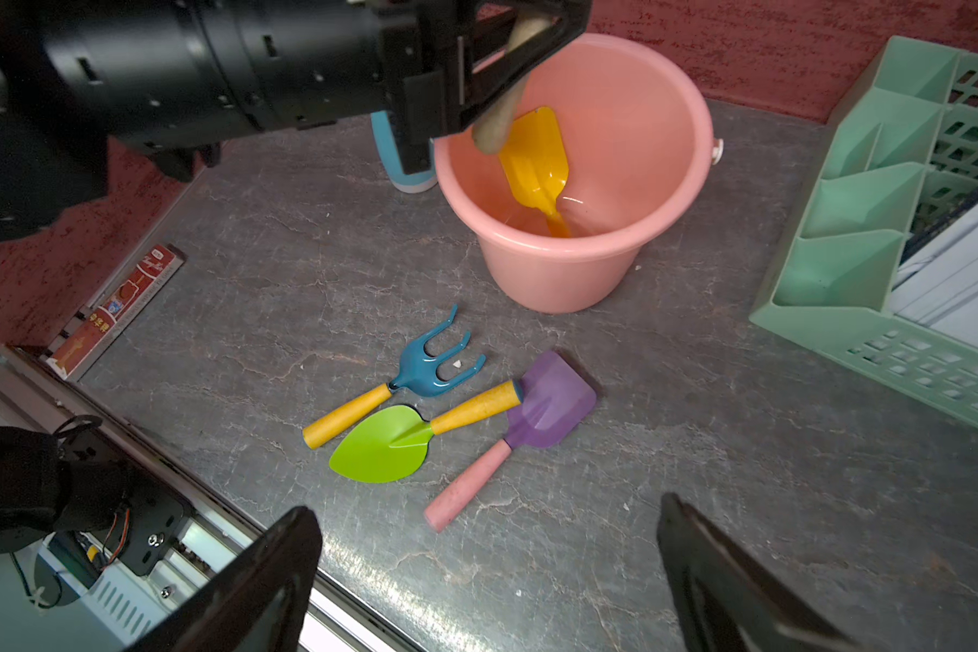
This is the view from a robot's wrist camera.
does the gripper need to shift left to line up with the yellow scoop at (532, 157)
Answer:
no
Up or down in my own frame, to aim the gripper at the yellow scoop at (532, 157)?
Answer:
You'd move up.
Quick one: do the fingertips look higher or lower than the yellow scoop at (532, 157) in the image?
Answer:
In the image, the fingertips appear lower than the yellow scoop at (532, 157).
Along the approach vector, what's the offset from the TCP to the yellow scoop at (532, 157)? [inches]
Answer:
That'd be 14.4 in.
